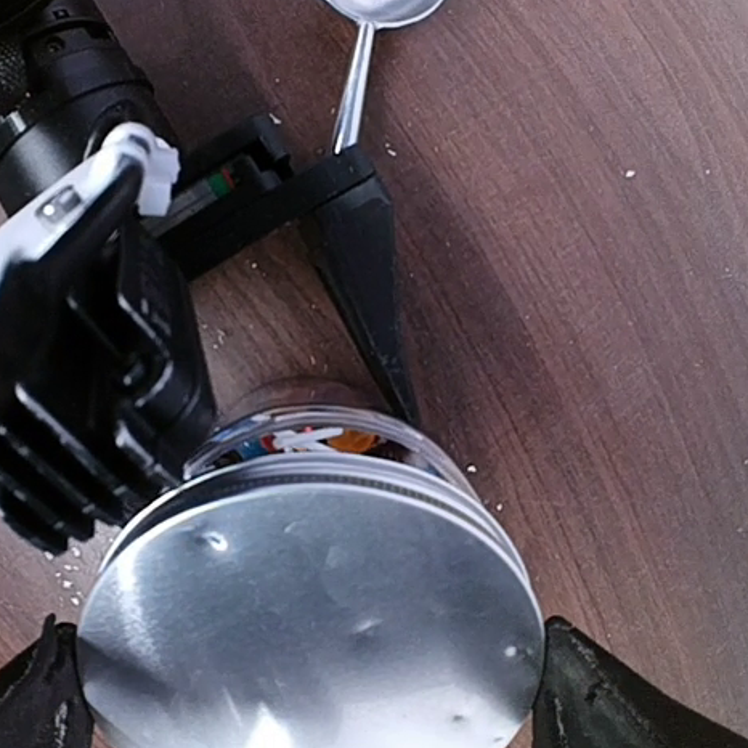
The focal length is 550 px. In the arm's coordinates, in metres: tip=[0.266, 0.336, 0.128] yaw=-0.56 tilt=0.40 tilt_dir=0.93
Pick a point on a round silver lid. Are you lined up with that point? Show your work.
Round silver lid: at (313, 604)
Where the gripper would land: (310, 659)
Gap right in the picture: about 0.001 m
Gap up in the picture: about 0.019 m
Picture right, in the arm's axes = (cos(yaw), sin(yaw)) = (cos(-0.56), sin(-0.56)) = (0.847, -0.531)
Picture up, in the arm's axes = (-sin(yaw), cos(yaw)) = (0.531, 0.847)
Move = gap right * picture right + gap up * picture up = 0.001 * (0.847, -0.531) + 0.019 * (0.531, 0.847) = (0.011, 0.016) m
Goal = tip + move = (0.266, 0.336) + (0.011, 0.016) = (0.277, 0.352) m
Distance to move = sqrt(0.011^2 + 0.016^2) = 0.019 m
Lined up (within 0.02 m)? 0.019 < 0.02, so yes
